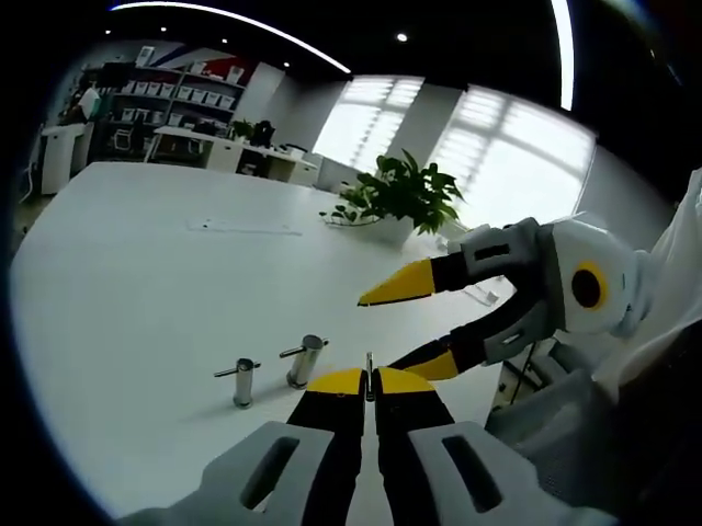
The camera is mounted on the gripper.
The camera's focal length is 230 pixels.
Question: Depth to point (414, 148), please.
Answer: Roughly 2628 mm.

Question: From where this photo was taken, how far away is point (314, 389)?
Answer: Roughly 84 mm.

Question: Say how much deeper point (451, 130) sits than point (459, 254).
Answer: Roughly 2224 mm.

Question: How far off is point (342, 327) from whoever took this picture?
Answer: Roughly 337 mm.

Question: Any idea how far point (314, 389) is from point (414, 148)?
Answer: Roughly 3048 mm.

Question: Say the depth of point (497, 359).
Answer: Roughly 131 mm.

